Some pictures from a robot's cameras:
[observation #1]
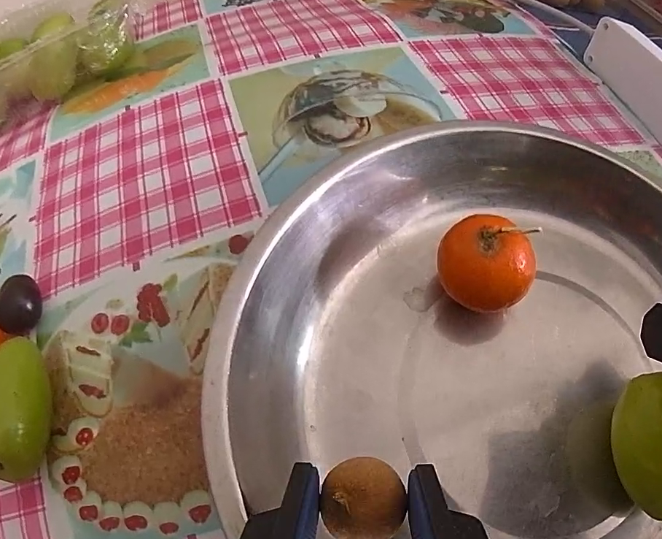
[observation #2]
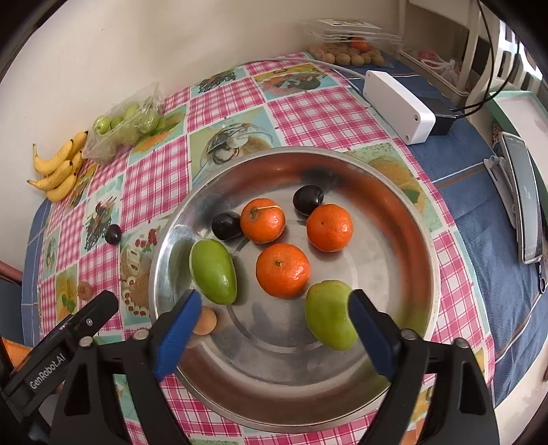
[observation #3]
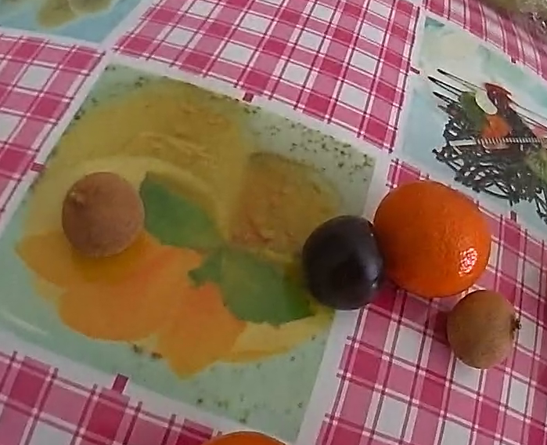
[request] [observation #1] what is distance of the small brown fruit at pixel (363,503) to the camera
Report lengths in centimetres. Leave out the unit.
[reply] 10.0
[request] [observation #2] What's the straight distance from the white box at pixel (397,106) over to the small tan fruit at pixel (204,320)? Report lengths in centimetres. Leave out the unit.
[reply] 29.5
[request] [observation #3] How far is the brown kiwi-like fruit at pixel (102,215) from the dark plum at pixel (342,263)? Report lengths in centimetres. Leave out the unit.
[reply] 6.9
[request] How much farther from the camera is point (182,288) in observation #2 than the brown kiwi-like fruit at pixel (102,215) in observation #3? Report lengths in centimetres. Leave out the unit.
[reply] 4.2
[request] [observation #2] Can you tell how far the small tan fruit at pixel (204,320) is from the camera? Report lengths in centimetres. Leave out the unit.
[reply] 15.2
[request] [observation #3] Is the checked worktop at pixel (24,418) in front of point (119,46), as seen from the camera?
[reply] yes
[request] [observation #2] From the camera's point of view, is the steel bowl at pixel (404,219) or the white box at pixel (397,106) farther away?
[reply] white box
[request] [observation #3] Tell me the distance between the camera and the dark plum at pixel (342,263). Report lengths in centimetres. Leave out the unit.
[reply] 13.7
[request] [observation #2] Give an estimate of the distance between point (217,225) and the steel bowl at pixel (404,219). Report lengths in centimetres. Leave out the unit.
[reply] 15.3
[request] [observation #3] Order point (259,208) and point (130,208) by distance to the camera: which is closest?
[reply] point (130,208)
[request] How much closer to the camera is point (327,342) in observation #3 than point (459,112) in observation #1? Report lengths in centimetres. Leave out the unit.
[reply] 8.9
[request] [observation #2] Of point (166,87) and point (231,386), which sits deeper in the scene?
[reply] point (166,87)
